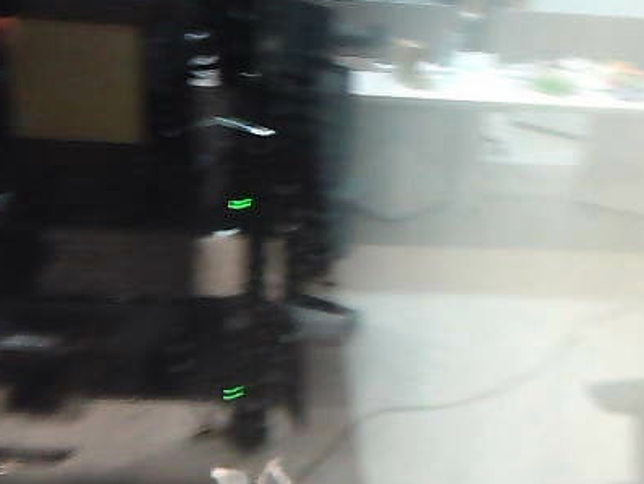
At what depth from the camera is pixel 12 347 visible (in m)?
1.037

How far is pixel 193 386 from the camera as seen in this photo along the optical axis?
1155 mm

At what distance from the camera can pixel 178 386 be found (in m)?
1.156

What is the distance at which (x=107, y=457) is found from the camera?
102.0 centimetres

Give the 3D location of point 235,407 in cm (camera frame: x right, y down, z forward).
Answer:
(-12.5, 23.7, 108.2)

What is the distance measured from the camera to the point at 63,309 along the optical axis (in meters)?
1.256

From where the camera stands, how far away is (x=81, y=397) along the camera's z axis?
1.126 m

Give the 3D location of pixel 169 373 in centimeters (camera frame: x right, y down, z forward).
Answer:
(-24.1, 20.5, 117.8)

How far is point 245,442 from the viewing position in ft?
3.481

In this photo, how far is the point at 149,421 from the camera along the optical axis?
1.089 m

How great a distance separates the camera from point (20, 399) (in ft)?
3.641
